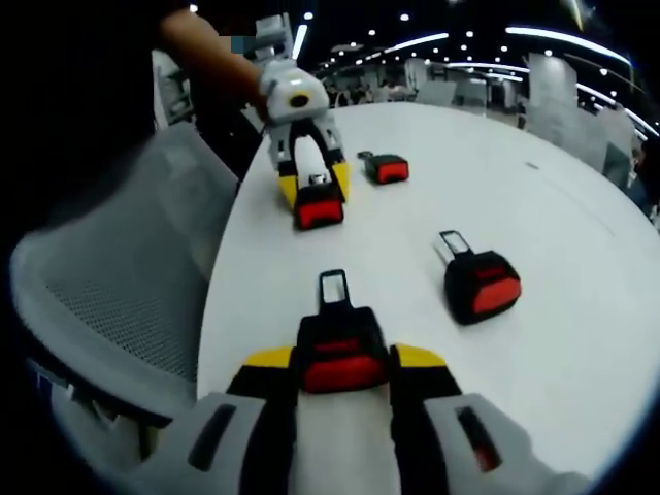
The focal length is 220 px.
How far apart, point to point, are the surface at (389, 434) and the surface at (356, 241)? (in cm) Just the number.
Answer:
16.0
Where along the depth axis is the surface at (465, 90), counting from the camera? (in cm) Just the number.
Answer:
347.1
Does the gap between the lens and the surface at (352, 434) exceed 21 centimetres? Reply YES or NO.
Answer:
NO
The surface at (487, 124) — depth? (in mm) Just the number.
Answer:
649
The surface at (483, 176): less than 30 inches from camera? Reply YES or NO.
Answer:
YES
